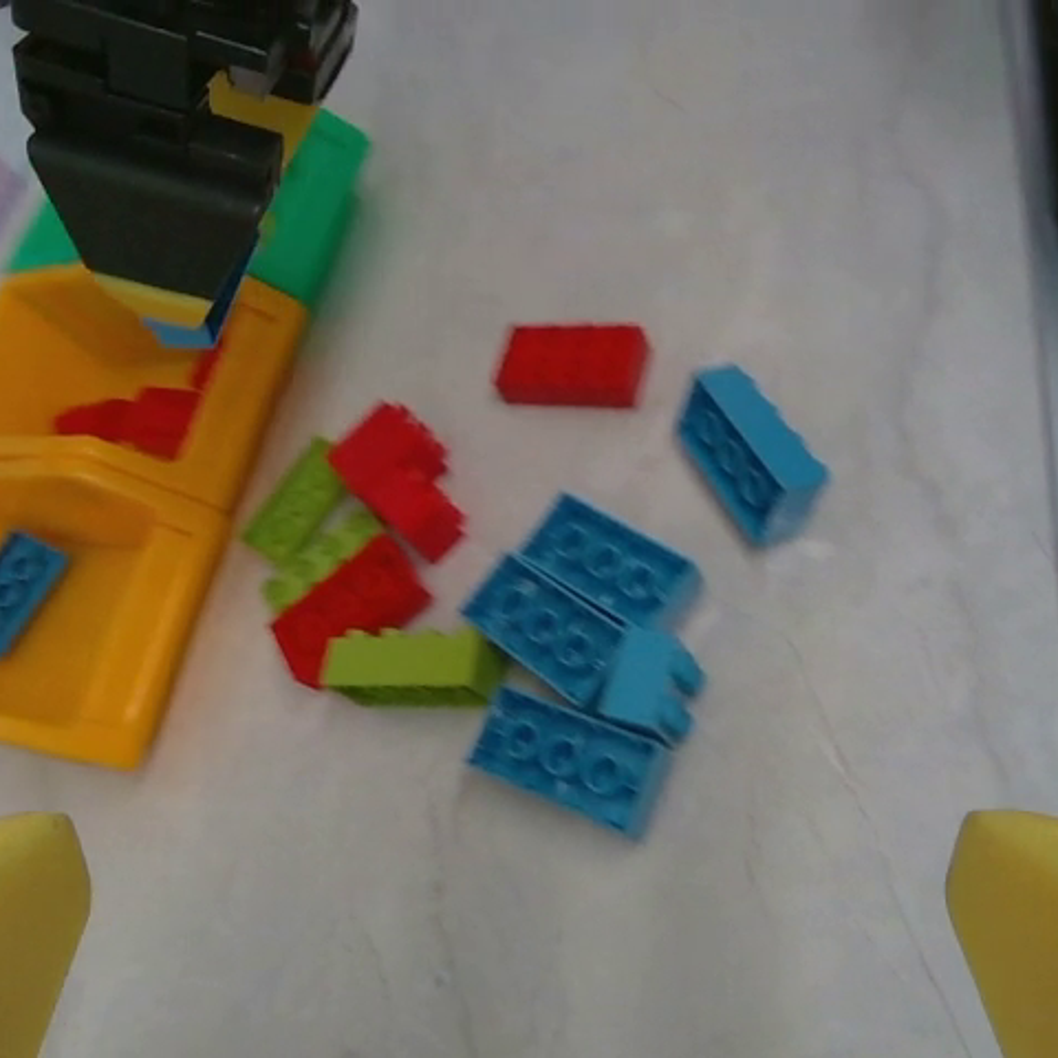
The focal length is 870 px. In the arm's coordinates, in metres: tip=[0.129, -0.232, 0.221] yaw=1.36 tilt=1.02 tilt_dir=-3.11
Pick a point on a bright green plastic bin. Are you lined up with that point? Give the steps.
Bright green plastic bin: pixel (320, 195)
Spot straight below the gripper: (774, 961)
Offset right in the picture ≈ -0.175 m
Offset up in the picture ≈ 0.378 m
Picture right, in the arm's axes = (cos(yaw), sin(yaw)) = (cos(1.36), sin(1.36)) = (0.209, 0.978)
Picture up, in the arm's axes = (-sin(yaw), cos(yaw)) = (-0.978, 0.209)
Move = offset right * picture right + offset up * picture up = -0.175 * (0.209, 0.978) + 0.378 * (-0.978, 0.209) = (-0.406, -0.092) m
New position = tip + move = (0.129, -0.232) + (-0.406, -0.092) = (-0.277, -0.324) m
Distance to move = sqrt((-0.406)^2 + (-0.092)^2) = 0.416 m
Lined up (within 0.02 m)? 0.416 >= 0.02, so no
